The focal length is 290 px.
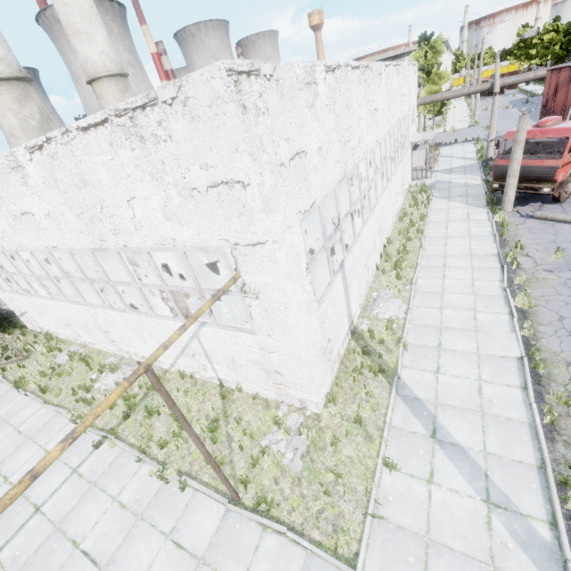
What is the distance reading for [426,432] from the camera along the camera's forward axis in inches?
272

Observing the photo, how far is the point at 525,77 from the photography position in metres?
21.1

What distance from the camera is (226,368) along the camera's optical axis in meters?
8.88

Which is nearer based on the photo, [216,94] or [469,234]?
[216,94]

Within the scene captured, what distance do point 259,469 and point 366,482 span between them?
261cm

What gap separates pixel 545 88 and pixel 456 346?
1611cm

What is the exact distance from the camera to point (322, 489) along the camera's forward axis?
6207mm

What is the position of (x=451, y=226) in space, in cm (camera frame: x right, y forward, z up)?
(896, 1538, 320)

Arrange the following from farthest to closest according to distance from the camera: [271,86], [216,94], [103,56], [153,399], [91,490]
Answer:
[103,56]
[153,399]
[91,490]
[271,86]
[216,94]

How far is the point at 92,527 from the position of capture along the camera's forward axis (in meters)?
6.84

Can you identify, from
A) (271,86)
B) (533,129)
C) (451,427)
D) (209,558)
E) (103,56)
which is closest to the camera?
(271,86)

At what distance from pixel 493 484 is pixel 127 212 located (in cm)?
980

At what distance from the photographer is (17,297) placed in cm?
1427

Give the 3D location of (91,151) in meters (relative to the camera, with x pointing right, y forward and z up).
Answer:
(-4.08, 6.00, 2.82)

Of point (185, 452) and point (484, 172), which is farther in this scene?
point (484, 172)

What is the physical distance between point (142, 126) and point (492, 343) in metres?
10.5

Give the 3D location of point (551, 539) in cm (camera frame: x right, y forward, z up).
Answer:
(463, 496, -441)

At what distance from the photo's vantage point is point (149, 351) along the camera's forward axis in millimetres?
10758

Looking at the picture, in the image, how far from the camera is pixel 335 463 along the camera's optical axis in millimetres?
6770

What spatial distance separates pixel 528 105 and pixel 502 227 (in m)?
40.8

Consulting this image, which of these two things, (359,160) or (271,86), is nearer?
(271,86)

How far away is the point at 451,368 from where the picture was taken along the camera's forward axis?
26.9 ft

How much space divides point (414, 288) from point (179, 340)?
9145 millimetres
